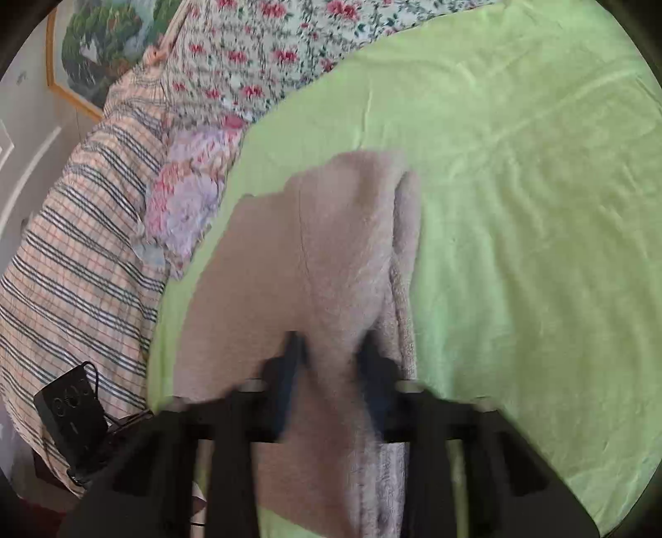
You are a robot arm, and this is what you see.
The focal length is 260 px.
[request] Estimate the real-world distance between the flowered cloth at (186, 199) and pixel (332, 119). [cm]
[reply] That's roughly 40.8 cm.
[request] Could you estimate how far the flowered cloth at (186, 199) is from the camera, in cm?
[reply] Estimated at 53.6 cm.
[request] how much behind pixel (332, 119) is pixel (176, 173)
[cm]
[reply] About 20.8 cm further away.
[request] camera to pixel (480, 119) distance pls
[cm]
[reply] 17.4 cm or so.
